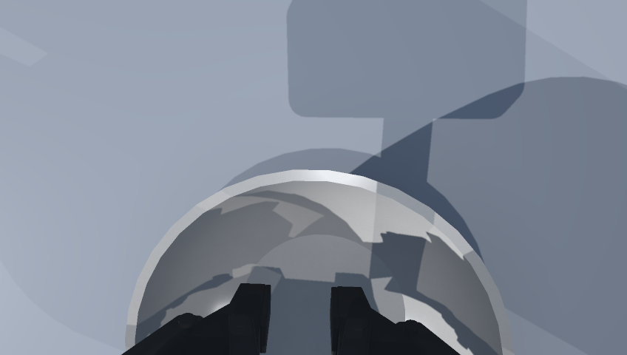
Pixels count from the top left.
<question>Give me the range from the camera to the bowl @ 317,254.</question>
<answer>Its depth is about 16.3 centimetres.</answer>
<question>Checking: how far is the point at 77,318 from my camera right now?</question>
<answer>18.0 centimetres from the camera.</answer>
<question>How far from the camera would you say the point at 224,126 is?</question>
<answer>That's 16.4 centimetres.</answer>
